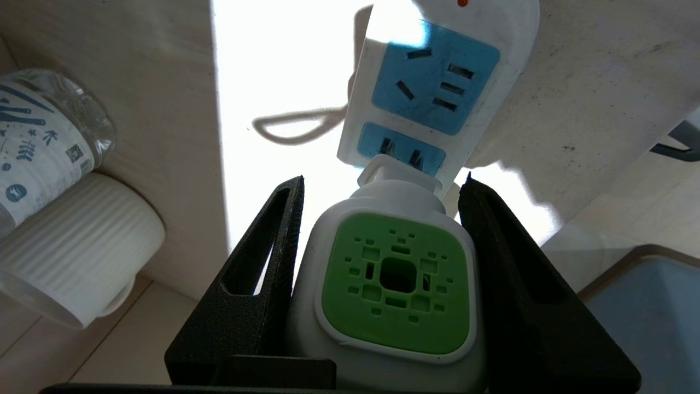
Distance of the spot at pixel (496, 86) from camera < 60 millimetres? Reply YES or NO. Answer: NO
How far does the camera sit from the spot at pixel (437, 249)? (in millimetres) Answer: 86 millimetres
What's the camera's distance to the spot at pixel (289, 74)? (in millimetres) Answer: 171 millimetres
